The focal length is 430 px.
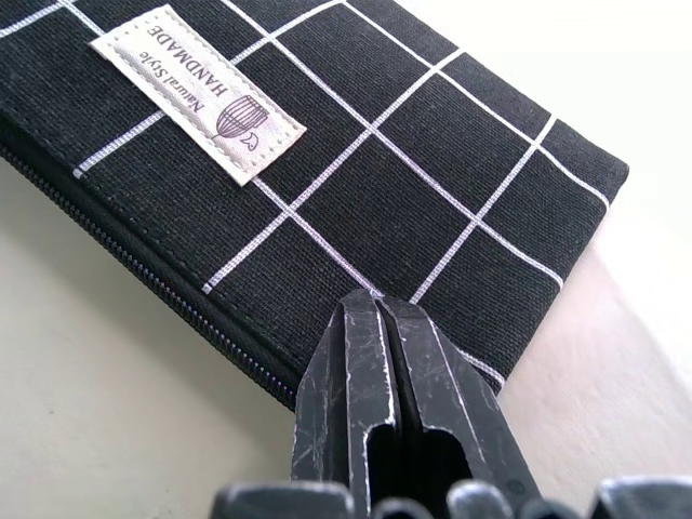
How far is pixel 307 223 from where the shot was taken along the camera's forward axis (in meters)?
0.106

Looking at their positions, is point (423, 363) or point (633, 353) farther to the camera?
point (633, 353)

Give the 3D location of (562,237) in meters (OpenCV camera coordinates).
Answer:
(0.063, -0.006, 0.120)

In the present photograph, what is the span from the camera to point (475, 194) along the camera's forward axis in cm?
12.0

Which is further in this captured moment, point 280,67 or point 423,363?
point 280,67

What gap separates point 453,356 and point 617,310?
9.1 cm

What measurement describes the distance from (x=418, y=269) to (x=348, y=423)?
0.187 ft

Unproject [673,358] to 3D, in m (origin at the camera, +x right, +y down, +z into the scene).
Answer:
(0.097, 0.029, 0.123)

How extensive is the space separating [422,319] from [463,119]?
7.5 centimetres

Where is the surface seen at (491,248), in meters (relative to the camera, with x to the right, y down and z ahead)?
(0.040, -0.003, 0.114)

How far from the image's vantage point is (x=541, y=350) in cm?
12.4

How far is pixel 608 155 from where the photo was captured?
6.15 inches

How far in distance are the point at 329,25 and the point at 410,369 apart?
11.3cm

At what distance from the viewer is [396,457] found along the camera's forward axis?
0.197 feet

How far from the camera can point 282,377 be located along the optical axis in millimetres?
91

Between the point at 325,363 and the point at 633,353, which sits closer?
the point at 325,363

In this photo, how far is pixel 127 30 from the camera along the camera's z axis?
11.3 centimetres

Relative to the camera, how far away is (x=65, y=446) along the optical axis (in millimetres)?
96

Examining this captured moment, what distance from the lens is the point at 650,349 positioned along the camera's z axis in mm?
124

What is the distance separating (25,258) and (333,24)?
11.1 centimetres

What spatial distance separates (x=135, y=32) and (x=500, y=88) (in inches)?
4.35
